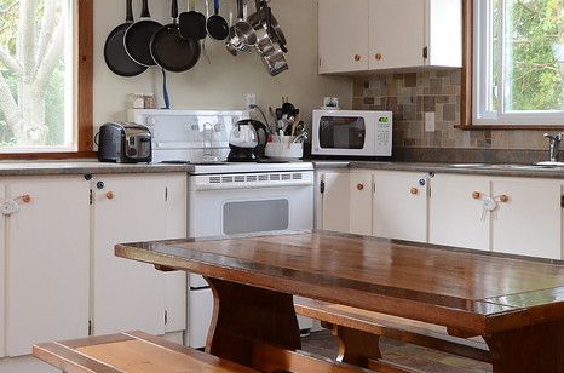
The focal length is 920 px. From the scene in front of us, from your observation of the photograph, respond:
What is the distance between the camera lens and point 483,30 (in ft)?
16.8

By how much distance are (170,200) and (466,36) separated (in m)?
1.95

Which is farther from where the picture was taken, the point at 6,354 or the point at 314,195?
the point at 314,195

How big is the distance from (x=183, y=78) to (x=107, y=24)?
0.54 m

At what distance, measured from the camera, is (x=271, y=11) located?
547 centimetres

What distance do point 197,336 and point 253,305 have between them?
1579 millimetres

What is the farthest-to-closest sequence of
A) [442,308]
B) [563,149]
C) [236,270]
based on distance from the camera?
[563,149] > [236,270] > [442,308]

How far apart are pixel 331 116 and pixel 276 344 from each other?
252 cm

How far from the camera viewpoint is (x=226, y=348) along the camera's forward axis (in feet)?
9.66

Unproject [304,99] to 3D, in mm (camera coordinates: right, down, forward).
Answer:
(138, -537, 5652)

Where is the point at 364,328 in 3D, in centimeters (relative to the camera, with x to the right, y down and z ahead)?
(27, 46, 300)

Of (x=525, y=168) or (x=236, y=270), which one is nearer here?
(x=236, y=270)

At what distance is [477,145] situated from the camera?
16.7 feet

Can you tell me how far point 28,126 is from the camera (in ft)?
15.2

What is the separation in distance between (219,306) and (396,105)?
9.47ft

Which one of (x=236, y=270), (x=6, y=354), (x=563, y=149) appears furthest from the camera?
(x=563, y=149)

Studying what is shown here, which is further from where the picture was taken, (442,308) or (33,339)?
(33,339)

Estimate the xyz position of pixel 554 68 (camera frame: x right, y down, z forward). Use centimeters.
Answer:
(143, -62, 481)

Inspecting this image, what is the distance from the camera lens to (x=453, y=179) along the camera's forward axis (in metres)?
4.46

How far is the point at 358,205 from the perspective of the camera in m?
4.97

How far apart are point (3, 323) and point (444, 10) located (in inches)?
111

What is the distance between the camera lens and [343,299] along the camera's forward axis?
211 centimetres

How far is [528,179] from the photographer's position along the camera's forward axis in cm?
413
